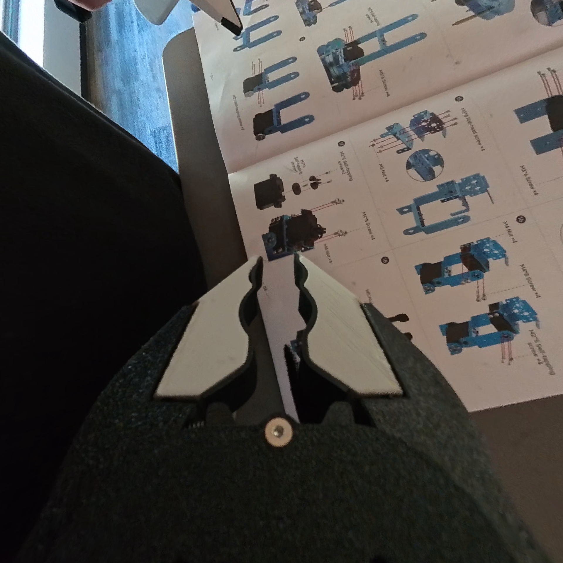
Query: Pixel x=499, y=74 is how far from the camera?
Result: ~16.7cm.
Query: How far is pixel x=499, y=74 from pixel x=152, y=213?
Result: ~26.2cm.
Query: Tell me which of pixel x=152, y=213 and pixel x=27, y=322 is more distant from the lens.
Result: Pixel x=152, y=213.
Query: In terms of depth, which comes first from the camera: pixel x=119, y=542 or pixel x=203, y=151?
Result: Pixel x=119, y=542.
